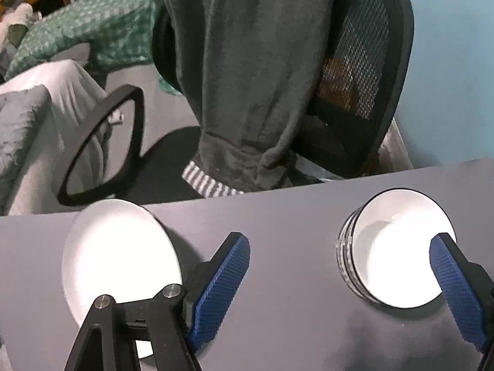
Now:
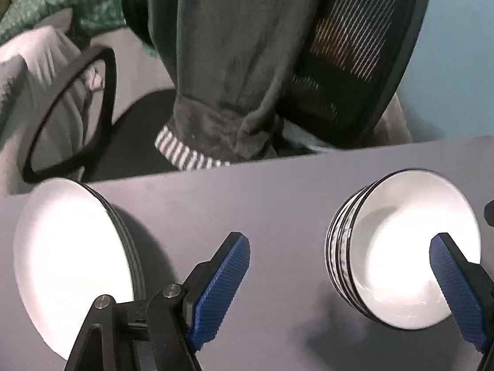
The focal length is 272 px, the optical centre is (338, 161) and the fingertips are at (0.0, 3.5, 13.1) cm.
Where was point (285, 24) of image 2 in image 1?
[297, 76]
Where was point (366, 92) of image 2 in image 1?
[367, 128]
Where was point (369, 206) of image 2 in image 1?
[365, 219]
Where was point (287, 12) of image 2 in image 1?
[298, 66]
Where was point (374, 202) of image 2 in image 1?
[370, 215]
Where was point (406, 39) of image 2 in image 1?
[395, 85]
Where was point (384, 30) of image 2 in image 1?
[377, 80]
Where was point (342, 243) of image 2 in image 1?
[347, 249]
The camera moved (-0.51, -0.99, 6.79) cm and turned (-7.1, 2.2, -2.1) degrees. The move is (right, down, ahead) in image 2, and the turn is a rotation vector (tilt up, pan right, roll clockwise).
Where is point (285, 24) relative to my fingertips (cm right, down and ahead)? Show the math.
In image 1: (297, 76)
Lens distortion: too large to triangulate
Depth by eye ≈ 28.7 cm
Right of the camera ≈ -6.2 cm
Down from the camera ≈ -16.2 cm
From the fingertips = (right, down, depth) − fingertips = (-6.2, -16.2, 28.7) − (0.0, 3.5, 13.1) = (-6.2, -19.7, 15.6) cm
Would the fingertips close on that exact spot? no
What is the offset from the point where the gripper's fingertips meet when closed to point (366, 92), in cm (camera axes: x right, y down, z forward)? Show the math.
In image 1: (367, 128)
Lens distortion: small
With the camera's turn undone = (367, 128) rotated by (7.1, -2.2, 2.1) degrees = (359, 94)
Shift in x = 359 − 366 = -7 px, too small to triangulate
Depth by eye ≈ 29.2 cm
Right of the camera ≈ 3.1 cm
Down from the camera ≈ -7.6 cm
From the fingertips = (right, down, depth) − fingertips = (3.1, -7.6, 29.2) − (0.0, 3.5, 13.1) = (3.1, -11.1, 16.1) cm
Would the fingertips close on that exact spot? no
